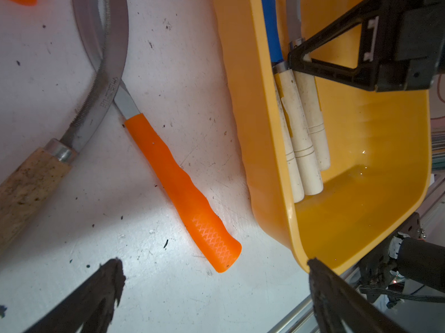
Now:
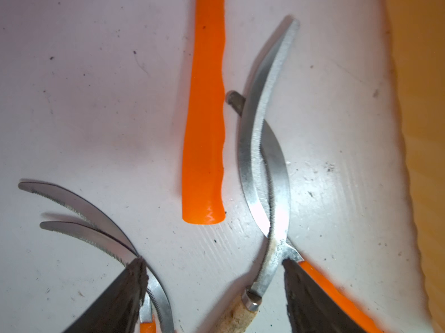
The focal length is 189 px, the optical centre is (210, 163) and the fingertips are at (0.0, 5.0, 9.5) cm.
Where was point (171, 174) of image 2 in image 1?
out of view
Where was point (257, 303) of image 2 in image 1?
[70, 155]
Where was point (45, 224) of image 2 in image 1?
out of view
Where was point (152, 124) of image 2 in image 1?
out of view
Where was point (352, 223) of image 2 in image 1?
[187, 90]
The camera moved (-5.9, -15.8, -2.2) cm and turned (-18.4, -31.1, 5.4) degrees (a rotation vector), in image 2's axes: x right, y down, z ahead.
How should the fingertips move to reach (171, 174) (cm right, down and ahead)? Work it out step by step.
Match in image 1: out of view, so can't triangulate
Estimated depth ≈ 14.8 cm
Right of the camera = (x - centre x) × depth / focal length = (171 - 210) × 14.8 / 189 = -3.1 cm
Down from the camera = (y - centre y) × depth / focal length = (174 - 163) × 14.8 / 189 = 0.9 cm
From the fingertips = (right, down, depth) - fingertips = (-3.1, 0.9, 14.8) - (0.0, 5.0, 9.5) = (-3.1, -4.1, 5.3) cm
Between the fingers? no
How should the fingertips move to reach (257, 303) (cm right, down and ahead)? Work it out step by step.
Match in image 1: (70, 155)
Lens distortion: small
Corrected for the turn = (70, 155) rotated by (18.4, 31.1, -5.4) degrees = (186, 105)
Shift in y = 105 - 303 = -198 px
Pixels from centre = 105 - 163 = -58 px
Depth = (focal length × move down - pixels from centre × move ahead) / shift = (189 × (-15.8) - (-58) × (-2.2)) / (-198) = (-2986.2 - 127.6) / (-198) = -3113.8 / (-198) = 15.7 cm
Right of the camera ≈ 3.9 cm
Down from the camera ≈ 10.9 cm
From the fingertips = (right, down, depth) - fingertips = (3.9, 10.9, 15.7) - (0.0, 5.0, 9.5) = (3.9, 5.9, 6.2) cm
Between the fingers? no
